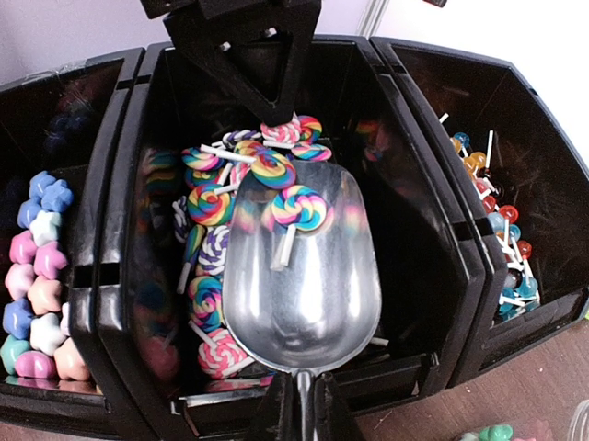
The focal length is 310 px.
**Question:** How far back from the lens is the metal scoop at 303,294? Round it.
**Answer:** I'd estimate 12 centimeters.

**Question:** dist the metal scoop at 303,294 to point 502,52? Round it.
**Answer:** My estimate is 56 centimeters.

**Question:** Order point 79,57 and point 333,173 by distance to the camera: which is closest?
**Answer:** That's point 333,173.

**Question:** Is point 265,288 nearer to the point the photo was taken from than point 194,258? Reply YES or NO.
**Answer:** YES.

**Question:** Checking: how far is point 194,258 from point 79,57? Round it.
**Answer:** I get 40 centimeters.

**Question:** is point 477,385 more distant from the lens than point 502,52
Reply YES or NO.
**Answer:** NO.

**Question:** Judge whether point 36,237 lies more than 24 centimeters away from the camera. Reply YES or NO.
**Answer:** NO.

